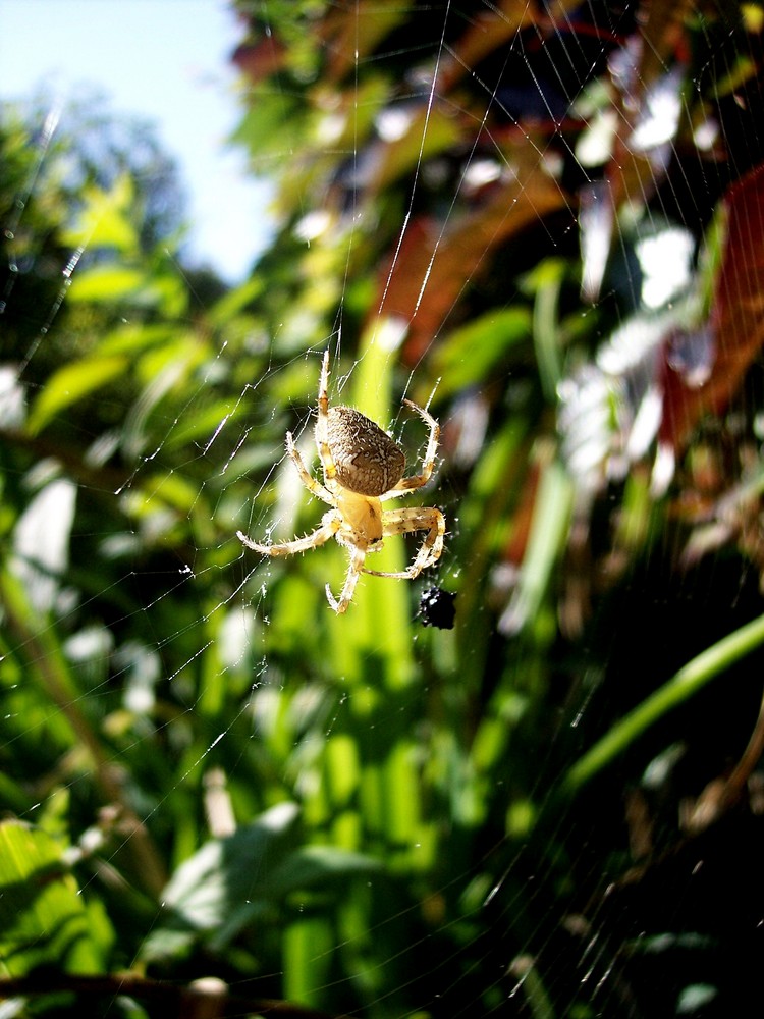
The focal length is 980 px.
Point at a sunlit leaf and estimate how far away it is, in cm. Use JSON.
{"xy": [73, 387], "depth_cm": 52.2}
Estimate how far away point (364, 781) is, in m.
0.427
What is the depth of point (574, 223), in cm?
49.4
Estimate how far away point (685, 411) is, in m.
0.425
